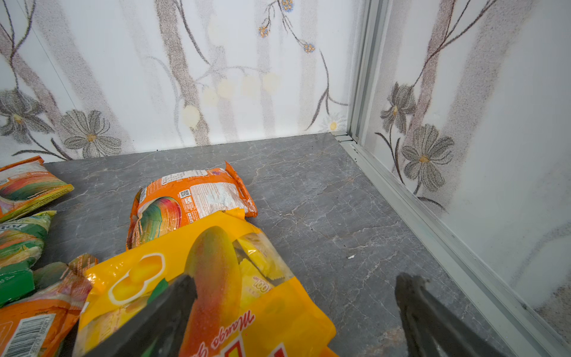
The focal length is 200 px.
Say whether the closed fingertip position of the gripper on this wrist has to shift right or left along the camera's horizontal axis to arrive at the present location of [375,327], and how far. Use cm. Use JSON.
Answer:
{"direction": "right", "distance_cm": 7.5}

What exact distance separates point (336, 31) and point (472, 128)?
0.32m

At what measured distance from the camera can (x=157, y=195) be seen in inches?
9.93

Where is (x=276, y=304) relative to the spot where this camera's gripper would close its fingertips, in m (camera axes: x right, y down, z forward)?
(-0.010, 0.031, 0.037)

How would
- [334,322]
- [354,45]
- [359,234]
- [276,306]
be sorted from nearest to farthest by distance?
1. [276,306]
2. [334,322]
3. [359,234]
4. [354,45]

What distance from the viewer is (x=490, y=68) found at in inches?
9.47

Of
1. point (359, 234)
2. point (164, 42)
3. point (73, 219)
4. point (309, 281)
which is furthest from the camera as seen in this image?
point (164, 42)

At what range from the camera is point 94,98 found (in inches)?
15.67

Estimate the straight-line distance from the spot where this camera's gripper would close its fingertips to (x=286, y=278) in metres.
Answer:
0.06

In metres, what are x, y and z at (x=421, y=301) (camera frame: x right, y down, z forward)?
(0.048, 0.046, 0.076)

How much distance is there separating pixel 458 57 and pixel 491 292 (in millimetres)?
279

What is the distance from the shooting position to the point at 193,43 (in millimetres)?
393

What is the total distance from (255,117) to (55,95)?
37.4 centimetres

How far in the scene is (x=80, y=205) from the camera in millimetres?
302

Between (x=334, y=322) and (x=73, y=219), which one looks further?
(x=73, y=219)

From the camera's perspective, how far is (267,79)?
0.45 meters

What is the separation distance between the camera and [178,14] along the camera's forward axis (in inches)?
14.48

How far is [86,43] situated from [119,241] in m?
0.35

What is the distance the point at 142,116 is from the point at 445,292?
572 millimetres

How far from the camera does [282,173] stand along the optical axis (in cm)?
36.3

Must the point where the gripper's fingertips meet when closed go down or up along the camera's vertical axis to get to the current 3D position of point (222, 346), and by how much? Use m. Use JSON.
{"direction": "down", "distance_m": 0.044}

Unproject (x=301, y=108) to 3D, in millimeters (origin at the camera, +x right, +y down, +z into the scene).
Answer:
(21, -146, 502)

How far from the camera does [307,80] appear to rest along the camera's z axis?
1.558 ft

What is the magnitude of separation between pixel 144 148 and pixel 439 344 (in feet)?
1.84

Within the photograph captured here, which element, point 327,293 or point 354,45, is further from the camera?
point 354,45

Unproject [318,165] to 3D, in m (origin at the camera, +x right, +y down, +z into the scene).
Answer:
(0.048, -0.010, 0.383)

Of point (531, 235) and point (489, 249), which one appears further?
point (489, 249)
